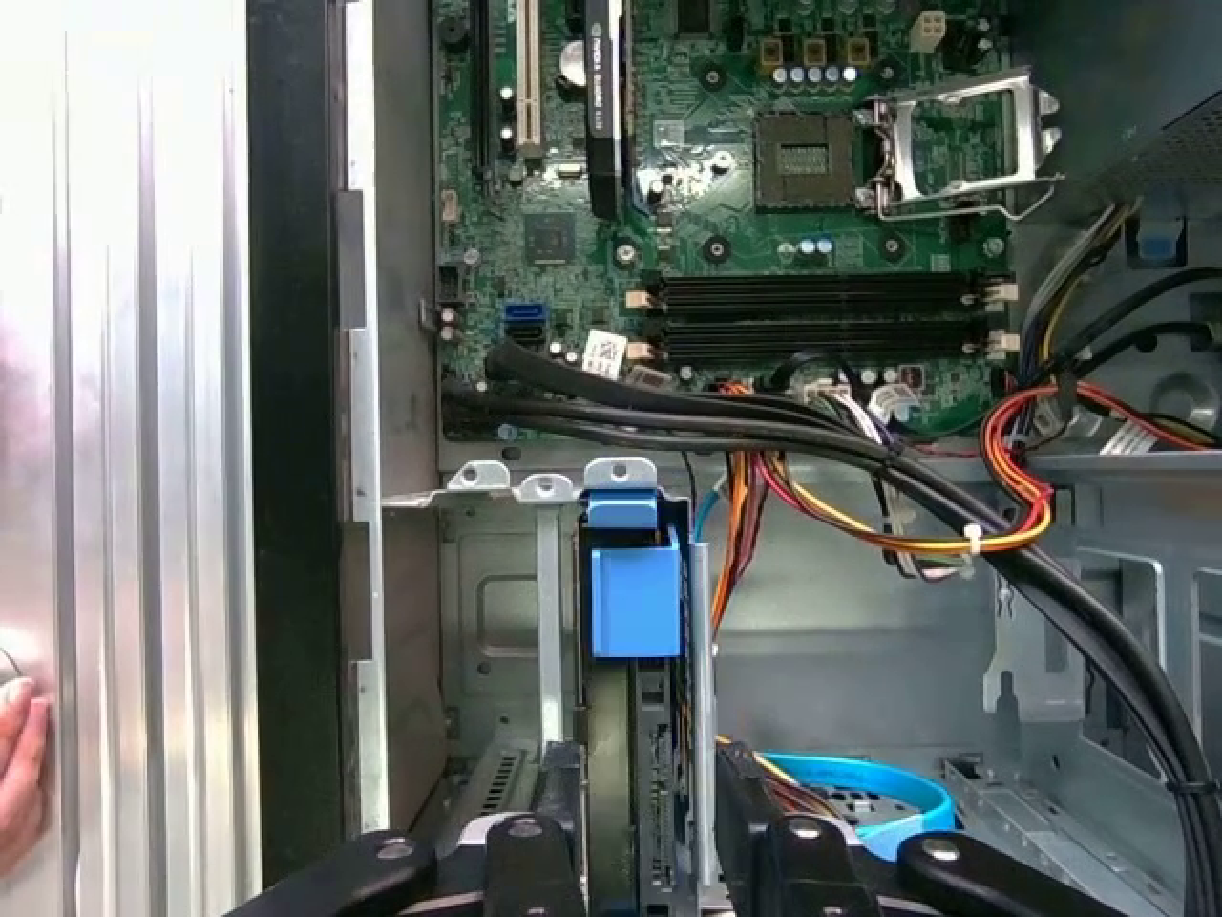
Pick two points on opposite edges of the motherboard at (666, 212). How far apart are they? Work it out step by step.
Actual size ≈ 24.3 cm
Edge pixels: (438, 211), (1005, 215)
Size in pixels = √((1005 − 438)² + (215 − 211)²) = 567 px
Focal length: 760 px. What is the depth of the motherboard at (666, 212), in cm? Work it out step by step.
Depth = focal length × actual size ÷ size in pixels = 760 × 24.3 ÷ 567 = 32.6 cm
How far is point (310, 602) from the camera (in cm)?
16.7
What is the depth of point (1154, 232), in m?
0.330
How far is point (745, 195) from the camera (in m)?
0.324
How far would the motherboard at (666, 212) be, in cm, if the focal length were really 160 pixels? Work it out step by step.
Depth = focal length × actual size ÷ size in pixels = 160 × 24.3 ÷ 567 = 6.9 cm
